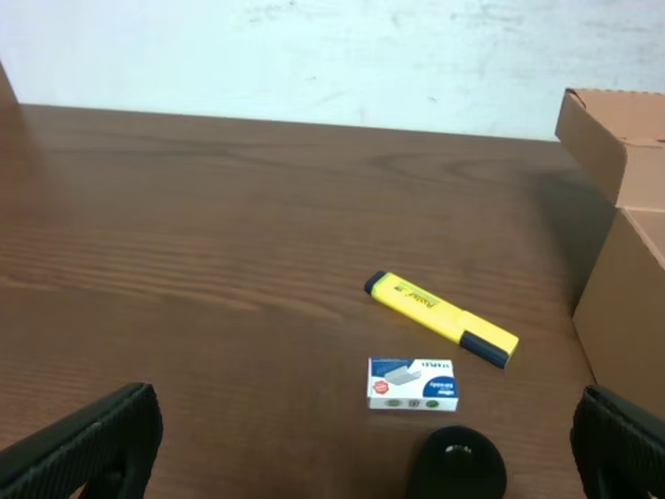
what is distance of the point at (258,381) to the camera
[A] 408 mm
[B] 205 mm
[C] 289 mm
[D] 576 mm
[C]
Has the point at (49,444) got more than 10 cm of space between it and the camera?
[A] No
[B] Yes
[A]
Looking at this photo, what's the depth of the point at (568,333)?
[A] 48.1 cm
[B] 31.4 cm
[B]
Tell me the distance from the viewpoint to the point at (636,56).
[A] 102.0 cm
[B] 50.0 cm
[B]
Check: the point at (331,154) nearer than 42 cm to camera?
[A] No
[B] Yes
[A]
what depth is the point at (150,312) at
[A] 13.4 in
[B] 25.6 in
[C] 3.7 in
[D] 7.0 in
[A]
